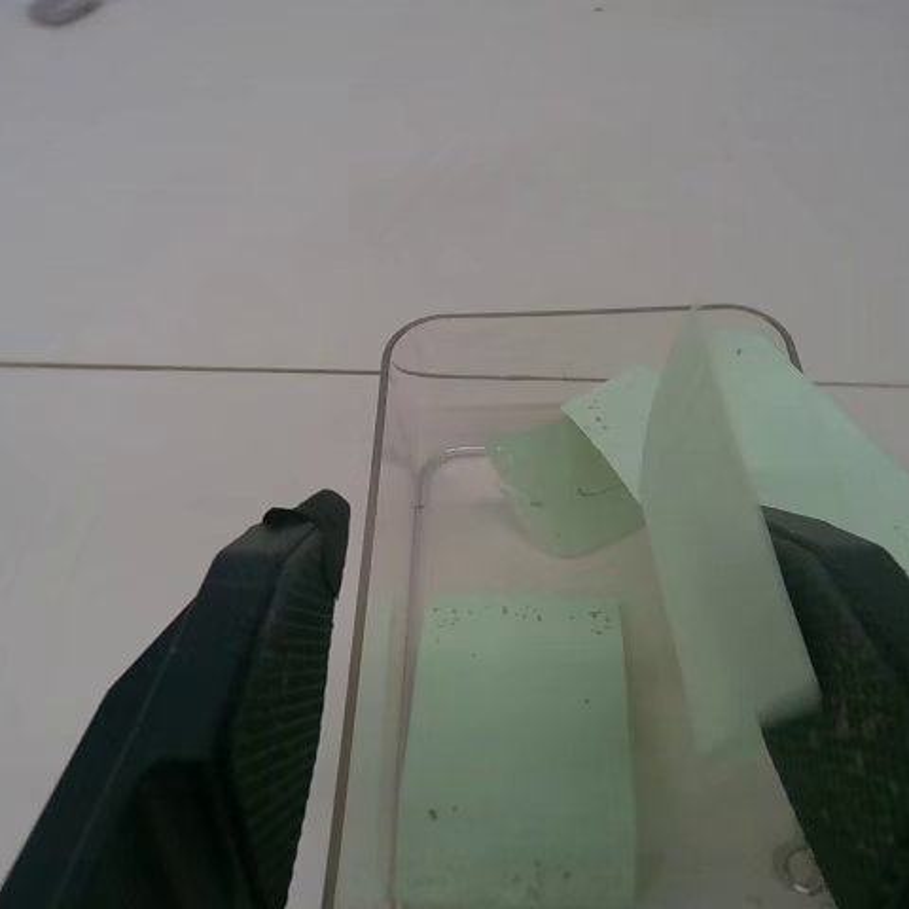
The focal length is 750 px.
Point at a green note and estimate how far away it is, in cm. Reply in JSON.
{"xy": [517, 771], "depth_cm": 17.5}
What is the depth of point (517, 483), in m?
0.234
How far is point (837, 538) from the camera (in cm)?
7.7
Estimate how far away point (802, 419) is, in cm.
18.6
